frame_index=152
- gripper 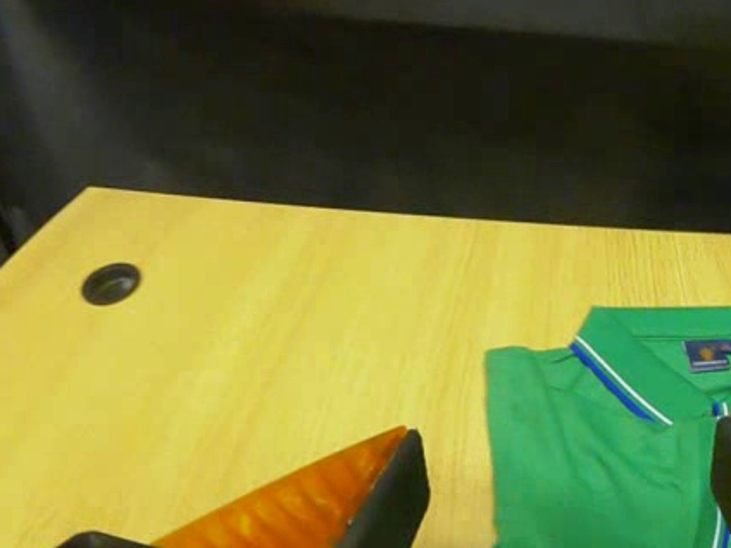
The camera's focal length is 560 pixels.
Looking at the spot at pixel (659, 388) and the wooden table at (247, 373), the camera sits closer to the spot at pixel (659, 388).
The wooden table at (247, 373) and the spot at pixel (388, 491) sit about 0.26 m from each other.
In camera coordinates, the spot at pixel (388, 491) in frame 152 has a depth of 0.12 m.
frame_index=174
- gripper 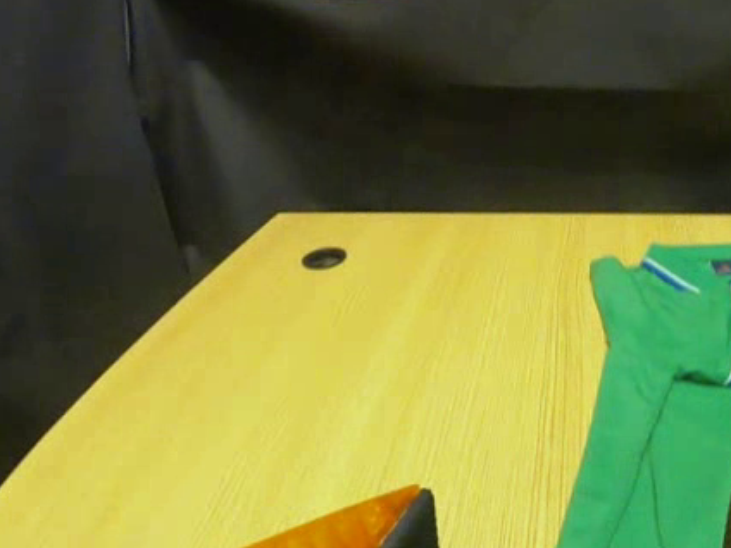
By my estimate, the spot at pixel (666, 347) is 0.35 m from the camera.
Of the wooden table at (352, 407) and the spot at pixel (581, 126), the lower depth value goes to the wooden table at (352, 407).
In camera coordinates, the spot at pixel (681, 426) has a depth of 0.29 m.
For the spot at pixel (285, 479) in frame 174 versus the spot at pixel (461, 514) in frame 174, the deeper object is the spot at pixel (285, 479) in frame 174.
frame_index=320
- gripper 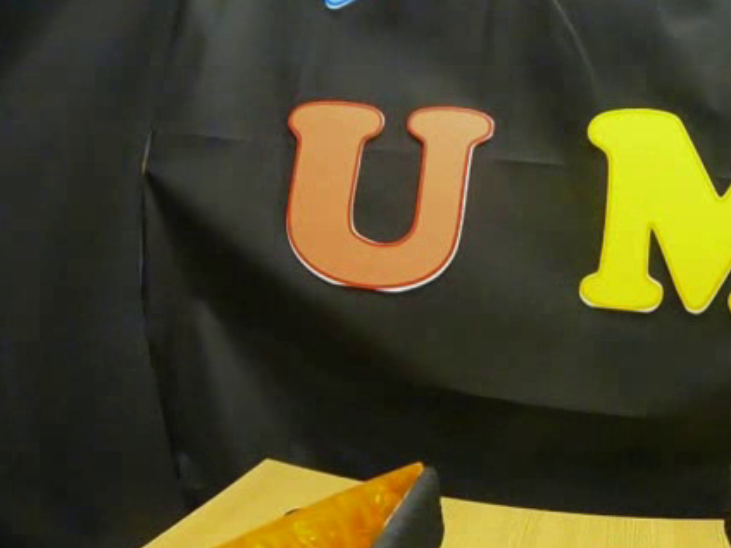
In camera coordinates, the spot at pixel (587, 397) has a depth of 0.60 m.
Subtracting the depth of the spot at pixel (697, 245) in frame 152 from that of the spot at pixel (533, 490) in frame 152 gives -0.10 m.
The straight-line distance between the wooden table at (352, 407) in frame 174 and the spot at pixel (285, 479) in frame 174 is 0.08 m.
